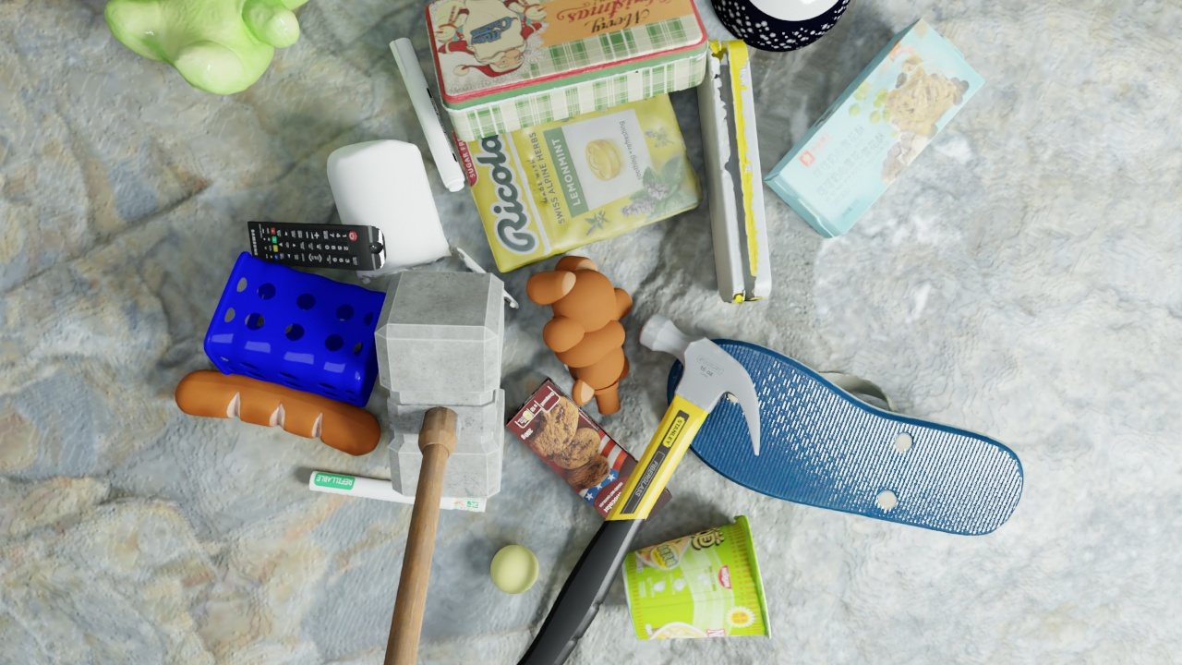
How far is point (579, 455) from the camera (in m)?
0.693
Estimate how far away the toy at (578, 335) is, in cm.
69.2
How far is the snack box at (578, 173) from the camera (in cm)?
68.7
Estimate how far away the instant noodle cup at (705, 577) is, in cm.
69.4
